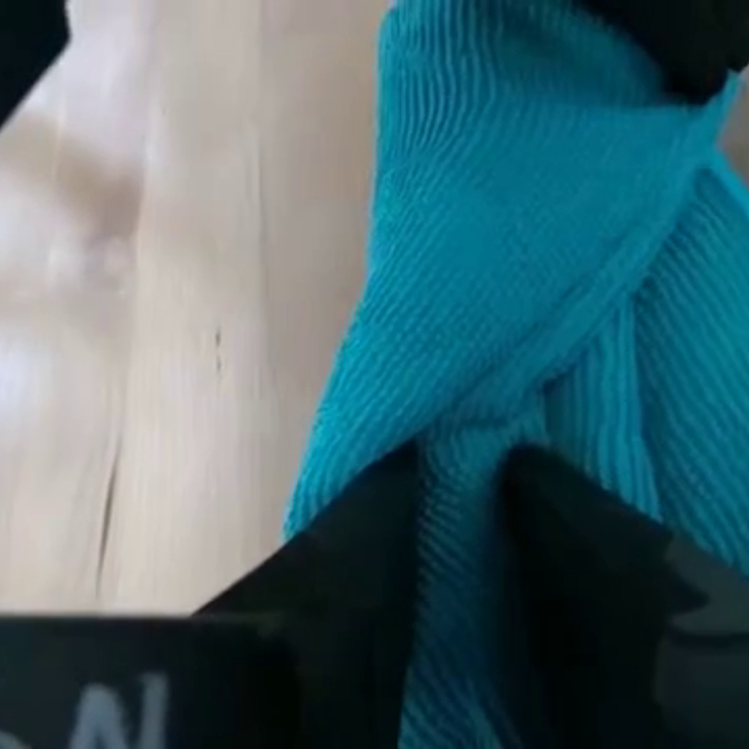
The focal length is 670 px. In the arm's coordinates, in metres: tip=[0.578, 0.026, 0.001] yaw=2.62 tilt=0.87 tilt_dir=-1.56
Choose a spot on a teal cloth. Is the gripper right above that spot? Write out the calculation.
Teal cloth: at (598, 319)
Spot straight below the gripper: (465, 490)
Offset right in the picture ≈ 0.022 m
Offset up in the picture ≈ 0.028 m
Picture right, in the arm's axes = (cos(yaw), sin(yaw)) = (cos(2.62), sin(2.62)) = (-0.867, 0.498)
Picture up, in the arm's axes = (-sin(yaw), cos(yaw)) = (-0.498, -0.867)
Move = offset right × picture right + offset up × picture up = 0.022 × (-0.867, 0.498) + 0.028 × (-0.498, -0.867) = (-0.033, -0.013) m
Goal = tip + move = (0.578, 0.026) + (-0.033, -0.013) = (0.545, 0.013) m
Length of the move = √((-0.033)² + (-0.013)²) = 0.035 m
Lined up (within 0.02 m)? 0.035 ≥ 0.02, so no
